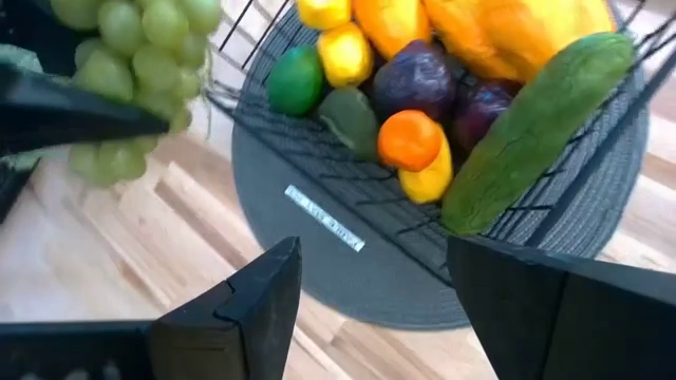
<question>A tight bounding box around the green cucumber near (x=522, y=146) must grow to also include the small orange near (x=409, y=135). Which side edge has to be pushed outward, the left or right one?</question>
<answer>left</answer>
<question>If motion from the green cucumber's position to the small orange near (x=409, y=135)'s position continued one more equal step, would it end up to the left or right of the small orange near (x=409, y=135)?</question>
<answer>left</answer>
